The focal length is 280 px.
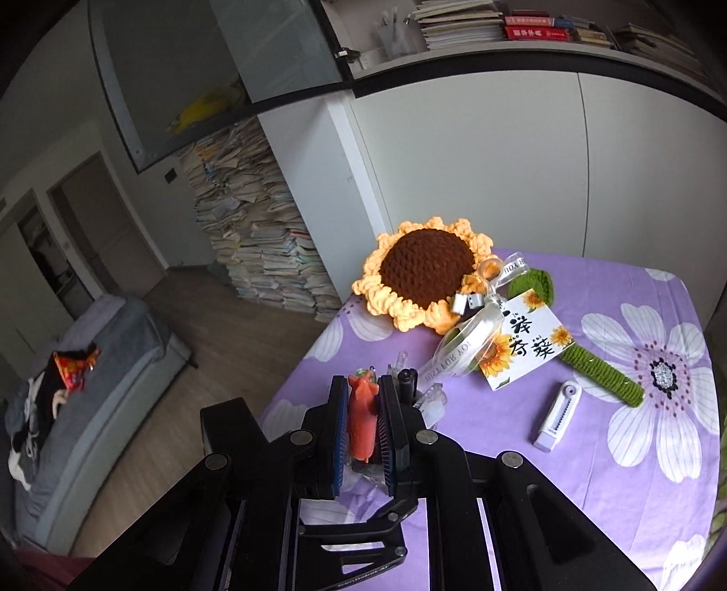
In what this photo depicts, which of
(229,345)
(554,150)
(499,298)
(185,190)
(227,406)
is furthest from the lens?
(185,190)

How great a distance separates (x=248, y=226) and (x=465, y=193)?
3.173 ft

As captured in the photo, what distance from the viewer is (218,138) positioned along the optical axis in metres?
0.980

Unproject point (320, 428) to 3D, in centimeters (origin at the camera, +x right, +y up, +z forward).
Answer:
(-1.3, -3.8, 8.5)

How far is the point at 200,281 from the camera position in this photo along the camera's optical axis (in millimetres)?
2253

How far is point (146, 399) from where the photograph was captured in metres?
1.057

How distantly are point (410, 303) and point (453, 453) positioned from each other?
280mm

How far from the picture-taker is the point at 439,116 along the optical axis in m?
0.467

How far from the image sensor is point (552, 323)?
0.252 meters

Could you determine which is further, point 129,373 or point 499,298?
point 129,373

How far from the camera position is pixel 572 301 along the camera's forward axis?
0.295 metres

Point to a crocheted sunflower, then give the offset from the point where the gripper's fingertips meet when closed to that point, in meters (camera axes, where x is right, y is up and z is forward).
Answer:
(423, 268), offset (0.075, 0.088, 0.205)

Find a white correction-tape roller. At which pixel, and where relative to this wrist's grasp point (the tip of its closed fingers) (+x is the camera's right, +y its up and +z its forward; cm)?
(557, 423), offset (17.8, -6.6, 6.5)

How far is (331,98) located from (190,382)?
1.409 meters

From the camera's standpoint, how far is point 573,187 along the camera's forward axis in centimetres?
41.8

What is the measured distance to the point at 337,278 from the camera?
920 millimetres

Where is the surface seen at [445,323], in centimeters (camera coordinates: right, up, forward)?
(10.0, -1.5, 32.0)

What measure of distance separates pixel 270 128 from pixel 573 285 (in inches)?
29.92

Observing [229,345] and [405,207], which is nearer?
[405,207]
